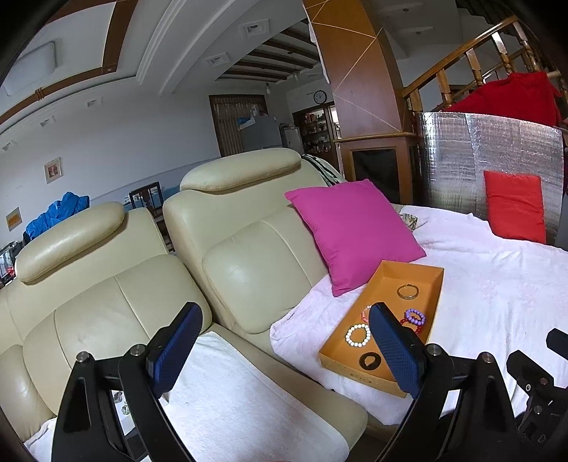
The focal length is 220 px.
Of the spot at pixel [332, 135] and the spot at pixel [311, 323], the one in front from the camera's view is the spot at pixel [311, 323].
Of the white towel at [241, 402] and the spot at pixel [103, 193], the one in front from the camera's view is the white towel at [241, 402].
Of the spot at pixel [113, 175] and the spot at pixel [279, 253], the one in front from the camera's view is the spot at pixel [279, 253].
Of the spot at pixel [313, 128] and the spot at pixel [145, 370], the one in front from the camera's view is the spot at pixel [145, 370].
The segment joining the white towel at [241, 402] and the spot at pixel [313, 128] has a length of 5.42 metres.
